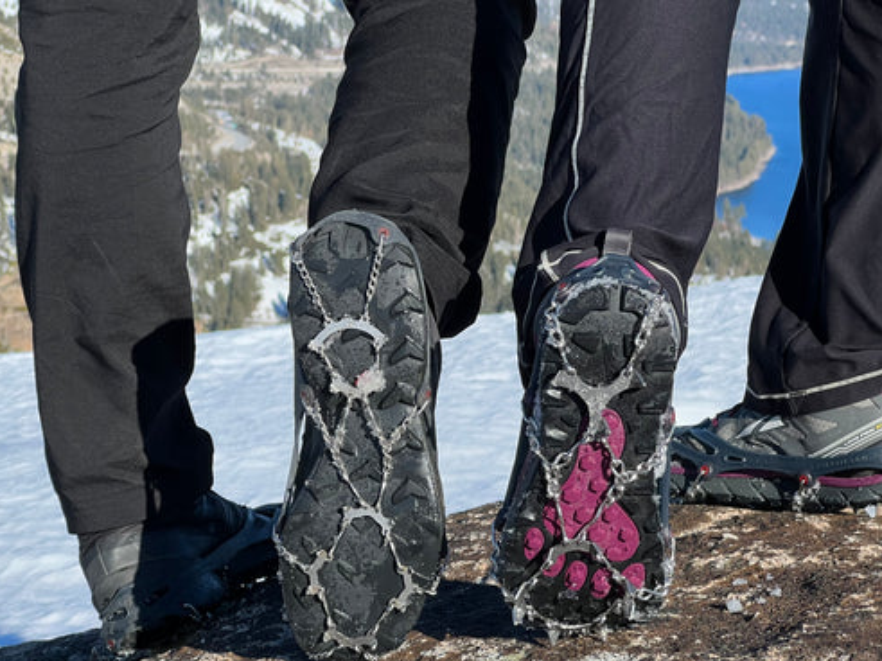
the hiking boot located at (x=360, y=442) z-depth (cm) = 109.3
